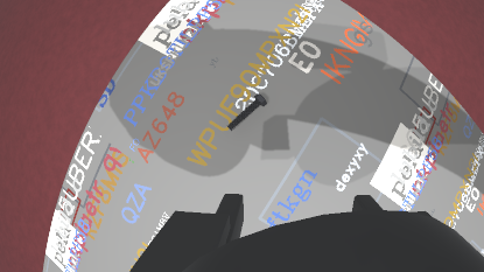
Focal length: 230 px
In the pointing direction, the distance still to close between the jaws and the point at (x=365, y=20) is twelve centimetres.
To land the fingertips on the bolt, translate the gripper three centimetres left, four centimetres up and eight centimetres forward.
Distance from the claw tips to the point at (x=159, y=139) is estimated at thirteen centimetres.
The distance from the fingertips to the point at (x=202, y=186) is ten centimetres.
With the gripper as reference, the point at (x=365, y=20) sits to the right.
